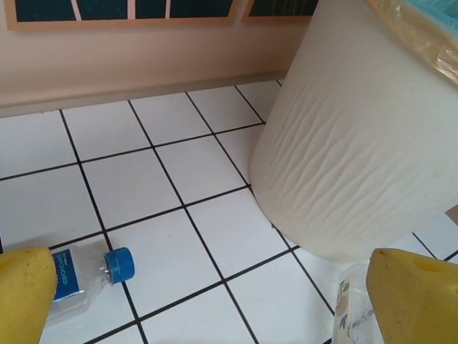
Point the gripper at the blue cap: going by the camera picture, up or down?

down

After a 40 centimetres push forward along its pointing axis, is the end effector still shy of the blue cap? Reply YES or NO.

NO

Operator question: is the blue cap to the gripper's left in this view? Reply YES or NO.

YES

